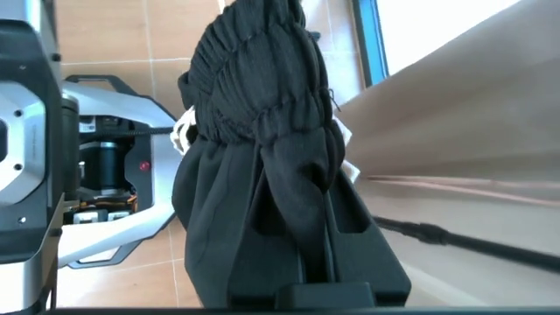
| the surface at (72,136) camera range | 0.412 metres |
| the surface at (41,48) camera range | 0.329 metres |
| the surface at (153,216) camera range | 0.871 metres |
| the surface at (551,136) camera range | 0.468 metres |
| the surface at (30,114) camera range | 0.323 metres |
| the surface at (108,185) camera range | 0.872 metres |
